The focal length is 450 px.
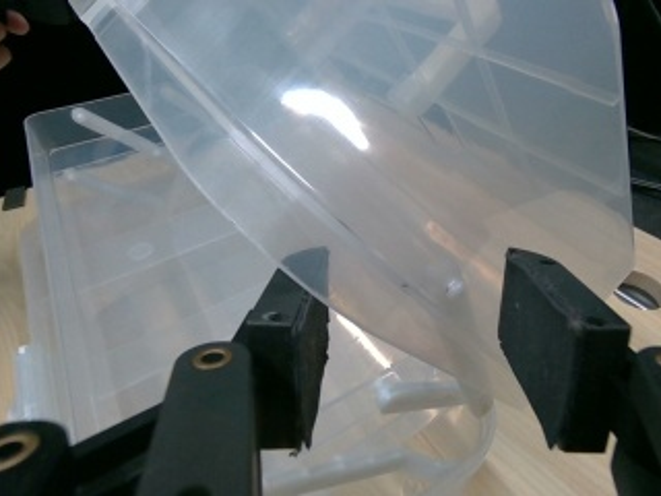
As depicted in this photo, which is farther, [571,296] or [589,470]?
[589,470]

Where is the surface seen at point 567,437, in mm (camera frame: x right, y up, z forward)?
(40, -32, 72)

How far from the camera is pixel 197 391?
0.06 meters

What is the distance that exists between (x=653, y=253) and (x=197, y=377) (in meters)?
0.49

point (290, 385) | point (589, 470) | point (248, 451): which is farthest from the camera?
point (589, 470)

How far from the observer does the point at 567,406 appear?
0.07m

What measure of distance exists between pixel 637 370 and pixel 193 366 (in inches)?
2.63

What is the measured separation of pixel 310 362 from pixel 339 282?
1.6cm

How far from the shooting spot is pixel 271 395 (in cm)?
7.7

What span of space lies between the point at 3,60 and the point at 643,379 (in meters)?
0.42

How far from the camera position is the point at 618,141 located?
167 mm

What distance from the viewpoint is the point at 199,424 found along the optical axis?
56 millimetres

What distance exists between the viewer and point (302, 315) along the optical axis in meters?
0.08

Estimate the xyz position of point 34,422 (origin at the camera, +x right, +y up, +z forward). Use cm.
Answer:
(-3.8, -2.3, 6.1)

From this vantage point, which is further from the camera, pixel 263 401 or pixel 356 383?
pixel 356 383

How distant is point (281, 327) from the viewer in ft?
0.24

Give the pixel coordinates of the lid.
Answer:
[399, 135]

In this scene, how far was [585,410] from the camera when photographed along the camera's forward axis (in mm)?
70
